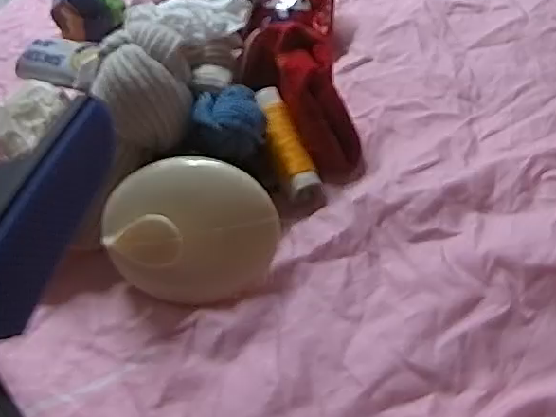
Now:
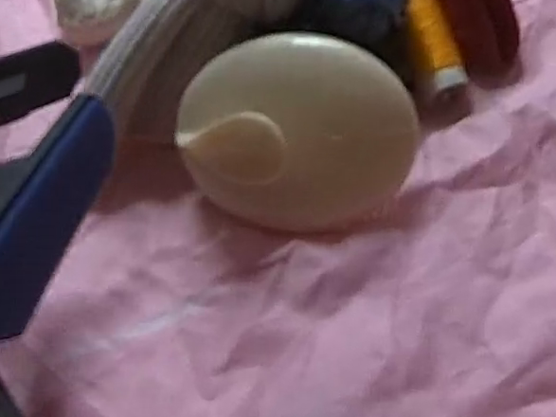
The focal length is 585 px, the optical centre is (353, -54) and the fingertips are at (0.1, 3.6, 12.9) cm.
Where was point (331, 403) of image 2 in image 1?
out of view
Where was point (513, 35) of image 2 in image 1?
[355, 143]
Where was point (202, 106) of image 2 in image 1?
[118, 216]
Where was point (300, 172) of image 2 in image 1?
[194, 256]
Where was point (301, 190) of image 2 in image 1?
[197, 270]
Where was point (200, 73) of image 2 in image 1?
[115, 191]
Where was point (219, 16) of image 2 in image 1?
[125, 148]
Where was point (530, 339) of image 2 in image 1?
[379, 362]
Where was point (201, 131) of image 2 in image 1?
[119, 233]
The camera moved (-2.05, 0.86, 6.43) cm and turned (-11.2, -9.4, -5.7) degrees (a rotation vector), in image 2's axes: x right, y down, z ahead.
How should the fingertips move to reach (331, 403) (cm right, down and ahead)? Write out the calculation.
In image 1: out of view, so can't triangulate
Depth by eye: about 11.5 cm
Right of the camera: about -0.5 cm
Down from the camera: about 11.6 cm
Offset = (right, down, depth) - fingertips = (-0.5, 11.6, 11.5) - (0.1, 3.6, 12.9) = (-0.6, 8.0, -1.4) cm
Between the fingers? no
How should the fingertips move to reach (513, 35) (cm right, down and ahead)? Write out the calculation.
In image 1: (355, 143)
Lens distortion: too large to triangulate
Depth by eye: about 20.5 cm
Right of the camera: about 5.8 cm
Down from the camera: about 3.2 cm
Offset = (right, down, depth) - fingertips = (5.8, 3.2, 20.5) - (0.1, 3.6, 12.9) = (5.7, -0.4, 7.6) cm
Between the fingers? no
